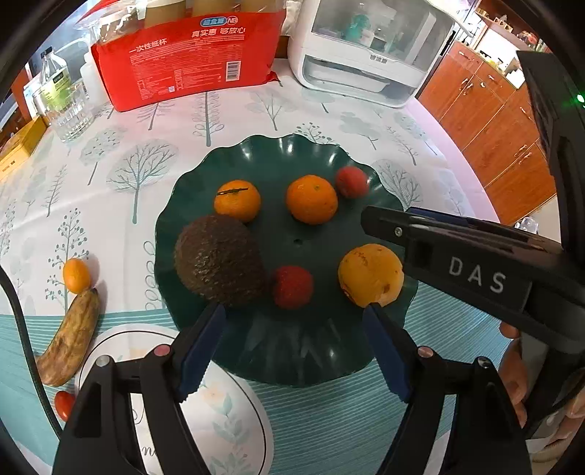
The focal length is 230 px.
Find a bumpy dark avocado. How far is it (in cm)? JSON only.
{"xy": [218, 262], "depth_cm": 13.6}
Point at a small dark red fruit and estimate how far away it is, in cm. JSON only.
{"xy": [291, 281], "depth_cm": 16.5}
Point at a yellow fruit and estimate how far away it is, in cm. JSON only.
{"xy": [370, 274], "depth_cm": 15.6}
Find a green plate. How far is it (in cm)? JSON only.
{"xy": [315, 344], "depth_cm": 16.8}
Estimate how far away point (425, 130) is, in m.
0.363
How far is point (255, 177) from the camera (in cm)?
21.8
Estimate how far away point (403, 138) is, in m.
0.323
